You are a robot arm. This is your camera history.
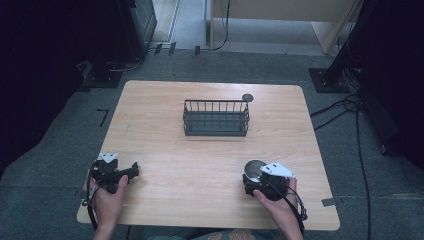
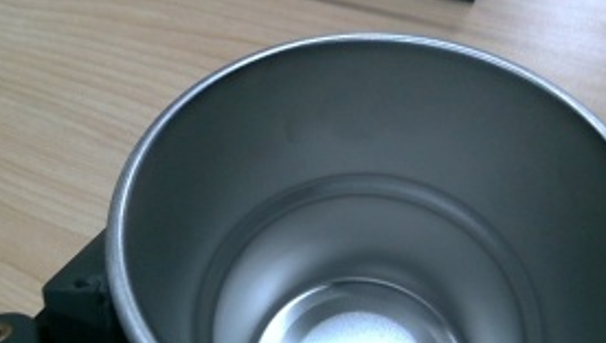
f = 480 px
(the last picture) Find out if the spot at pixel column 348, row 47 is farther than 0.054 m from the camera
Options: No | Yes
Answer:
Yes
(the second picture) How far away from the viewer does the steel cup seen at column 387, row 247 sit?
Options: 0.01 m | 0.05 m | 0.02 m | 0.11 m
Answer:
0.11 m
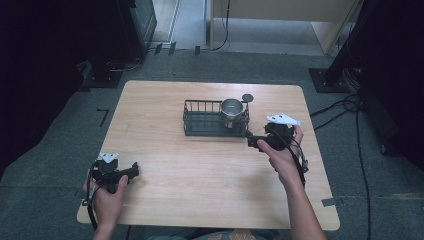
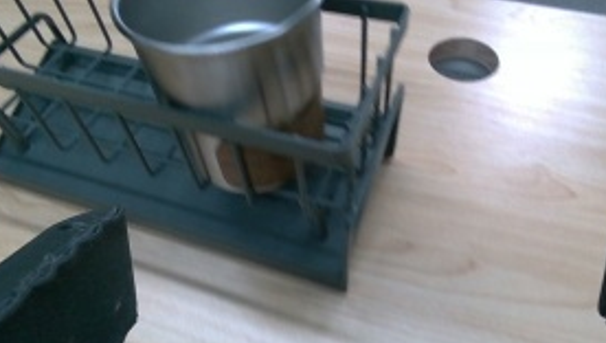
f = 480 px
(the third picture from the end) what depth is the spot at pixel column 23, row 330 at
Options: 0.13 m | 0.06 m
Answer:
0.06 m
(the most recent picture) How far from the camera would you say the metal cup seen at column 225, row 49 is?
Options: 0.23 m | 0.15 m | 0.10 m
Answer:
0.15 m
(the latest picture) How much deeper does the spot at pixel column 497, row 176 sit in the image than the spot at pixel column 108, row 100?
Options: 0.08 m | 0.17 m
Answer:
0.08 m
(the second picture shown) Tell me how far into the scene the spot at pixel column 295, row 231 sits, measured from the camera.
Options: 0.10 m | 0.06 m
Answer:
0.10 m
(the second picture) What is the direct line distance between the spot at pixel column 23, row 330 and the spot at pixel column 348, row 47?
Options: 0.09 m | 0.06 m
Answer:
0.06 m
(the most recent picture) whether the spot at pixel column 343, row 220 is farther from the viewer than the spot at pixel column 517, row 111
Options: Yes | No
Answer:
No
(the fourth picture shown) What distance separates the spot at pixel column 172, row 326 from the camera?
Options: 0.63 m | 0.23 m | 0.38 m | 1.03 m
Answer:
0.23 m
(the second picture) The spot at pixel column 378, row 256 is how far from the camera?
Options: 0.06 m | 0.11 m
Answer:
0.11 m
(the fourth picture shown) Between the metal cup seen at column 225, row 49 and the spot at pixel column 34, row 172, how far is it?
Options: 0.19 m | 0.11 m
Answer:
0.19 m
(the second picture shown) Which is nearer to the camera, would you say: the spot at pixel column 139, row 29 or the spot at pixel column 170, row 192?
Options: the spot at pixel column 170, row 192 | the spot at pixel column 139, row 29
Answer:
the spot at pixel column 170, row 192
